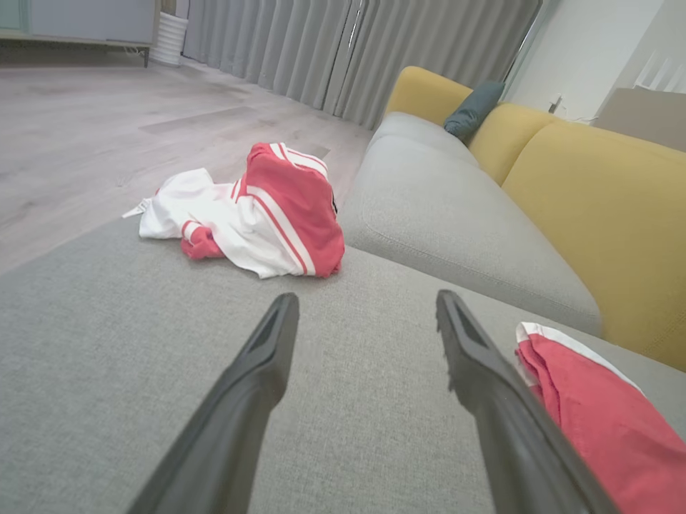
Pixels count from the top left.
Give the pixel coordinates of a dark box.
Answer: I can't spot any dark box.
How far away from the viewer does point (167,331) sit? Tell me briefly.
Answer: Somewhere near 0.25 m.
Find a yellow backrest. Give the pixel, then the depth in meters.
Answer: (659,235), 0.65 m
